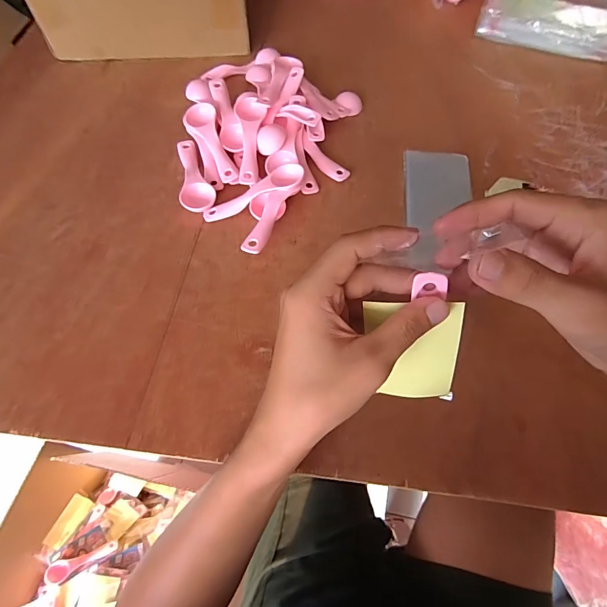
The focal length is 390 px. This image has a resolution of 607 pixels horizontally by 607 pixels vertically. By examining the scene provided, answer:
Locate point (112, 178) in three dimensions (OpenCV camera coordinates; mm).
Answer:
(-213, -139, 450)

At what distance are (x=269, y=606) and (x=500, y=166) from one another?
58.7 centimetres

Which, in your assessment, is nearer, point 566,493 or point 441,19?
point 566,493

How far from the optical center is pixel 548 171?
17.90 inches

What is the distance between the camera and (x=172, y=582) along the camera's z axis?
0.26 meters

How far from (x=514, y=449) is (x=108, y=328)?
0.37 m

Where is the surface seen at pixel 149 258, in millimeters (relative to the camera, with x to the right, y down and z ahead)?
(-154, -45, 400)

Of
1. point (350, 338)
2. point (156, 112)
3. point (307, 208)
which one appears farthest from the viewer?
point (156, 112)

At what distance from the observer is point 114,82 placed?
1.796 ft

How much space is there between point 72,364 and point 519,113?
599 mm

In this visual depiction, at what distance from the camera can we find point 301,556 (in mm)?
458

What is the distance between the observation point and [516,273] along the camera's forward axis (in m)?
0.18

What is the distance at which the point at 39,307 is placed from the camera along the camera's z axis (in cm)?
37.0

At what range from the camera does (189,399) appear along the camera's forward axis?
33.0 centimetres

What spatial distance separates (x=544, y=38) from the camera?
0.56 meters

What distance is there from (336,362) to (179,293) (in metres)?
0.22

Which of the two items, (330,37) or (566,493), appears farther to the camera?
(330,37)

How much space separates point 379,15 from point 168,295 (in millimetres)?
586

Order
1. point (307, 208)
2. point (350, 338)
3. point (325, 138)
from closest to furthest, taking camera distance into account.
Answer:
point (350, 338) < point (307, 208) < point (325, 138)

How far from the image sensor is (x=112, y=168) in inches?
18.03

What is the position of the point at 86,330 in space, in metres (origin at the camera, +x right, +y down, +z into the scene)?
(-0.196, 0.025, 0.362)

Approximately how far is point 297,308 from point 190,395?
16.6 cm

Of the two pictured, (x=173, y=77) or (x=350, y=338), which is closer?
(x=350, y=338)
